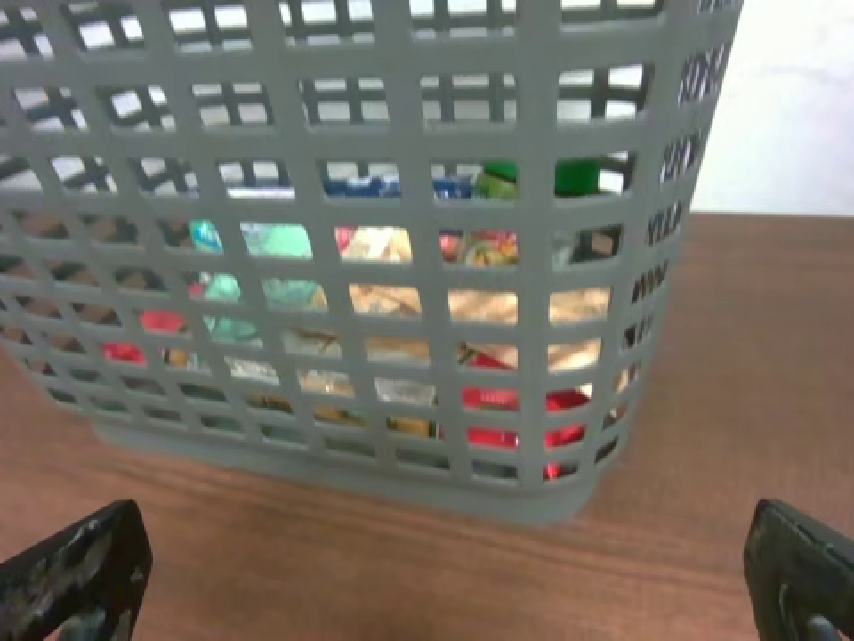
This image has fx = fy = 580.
wrist cam up-down from the gripper's centerline to the basket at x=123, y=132 ... 4.9 centimeters up.
the basket lateral position vs fingertips ... 10.5 centimeters left.
remaining end effector advance to the basket ... 11.8 centimeters.
